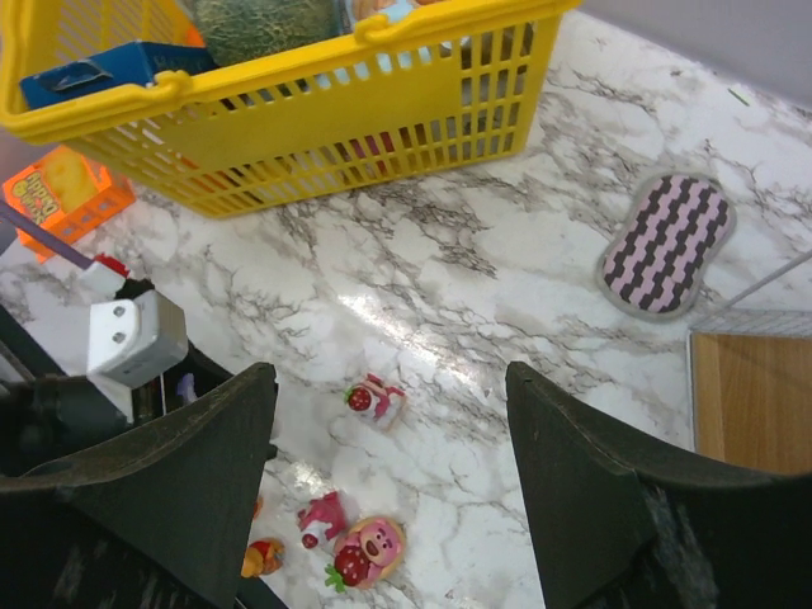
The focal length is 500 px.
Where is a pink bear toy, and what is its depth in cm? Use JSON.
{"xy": [322, 520], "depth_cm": 43.2}
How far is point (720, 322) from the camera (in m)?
0.47
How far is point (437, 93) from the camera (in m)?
0.41
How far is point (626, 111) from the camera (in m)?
0.54
